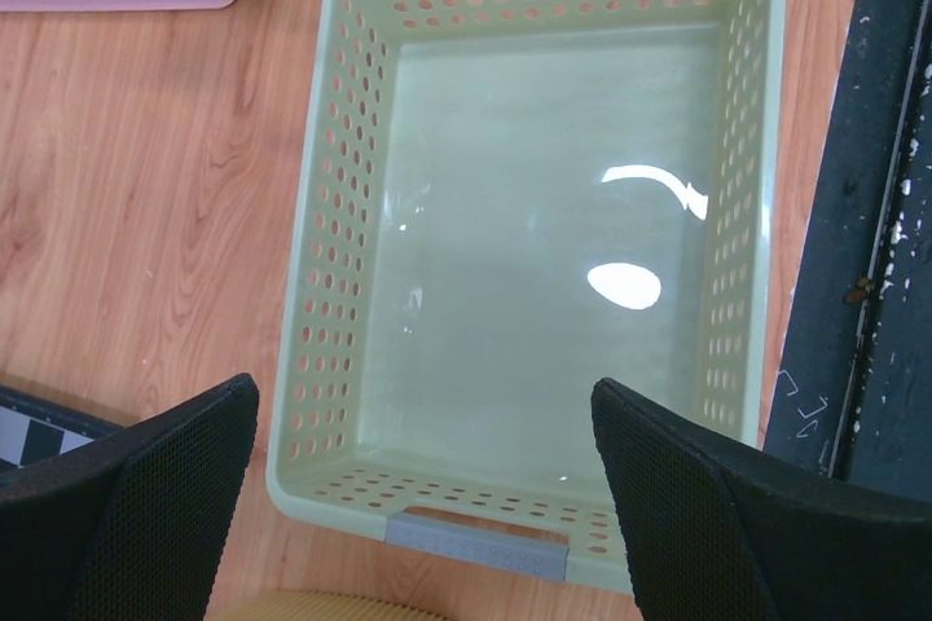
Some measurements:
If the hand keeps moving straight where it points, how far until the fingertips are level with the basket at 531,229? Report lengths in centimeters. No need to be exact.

The basket at 531,229 is 17 cm ahead.

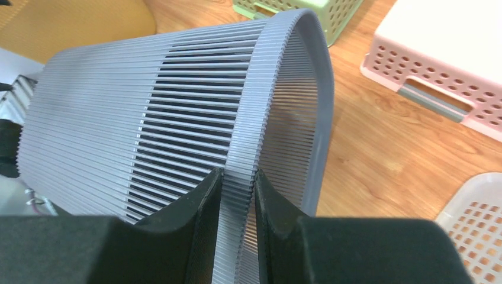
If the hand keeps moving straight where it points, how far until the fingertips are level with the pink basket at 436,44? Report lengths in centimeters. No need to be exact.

The pink basket at 436,44 is 17 cm ahead.

